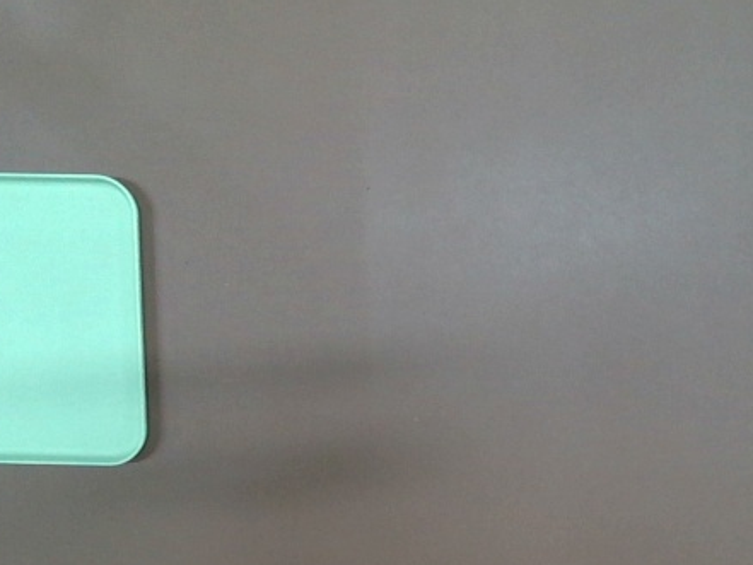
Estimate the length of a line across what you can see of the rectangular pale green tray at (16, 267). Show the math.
Physical size ≈ 26.7 cm
Edge pixels: (19, 174), (19, 461)
Apparent size = 461 − 174 = 287 px
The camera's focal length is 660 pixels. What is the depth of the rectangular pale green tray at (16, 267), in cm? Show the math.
Distance = focal length × physical size ÷ apparent size = 660 × 26.7 ÷ 287 = 61.4 cm
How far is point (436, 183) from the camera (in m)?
0.591
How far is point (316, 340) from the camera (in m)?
0.611
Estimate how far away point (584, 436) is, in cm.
62.2
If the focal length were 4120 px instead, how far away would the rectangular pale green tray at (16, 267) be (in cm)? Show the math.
Distance = focal length × physical size ÷ apparent size = 4120 × 26.7 ÷ 287 = 383.3 cm
